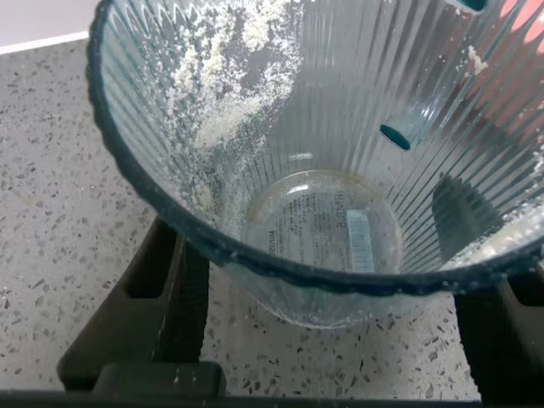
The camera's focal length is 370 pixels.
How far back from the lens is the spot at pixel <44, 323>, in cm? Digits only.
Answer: 16.1
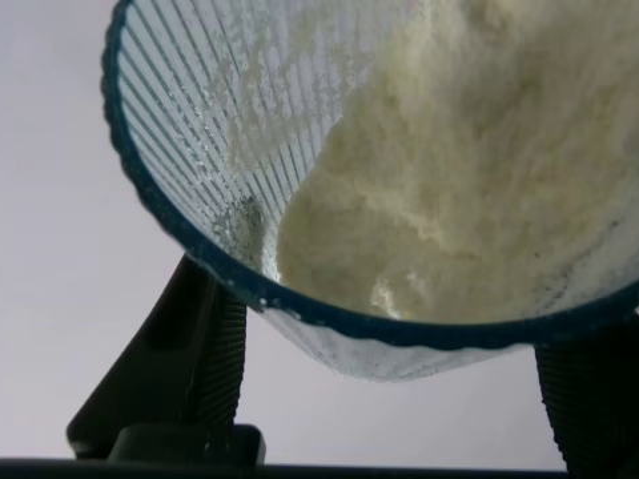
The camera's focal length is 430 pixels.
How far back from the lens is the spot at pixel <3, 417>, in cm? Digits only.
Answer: 48.3
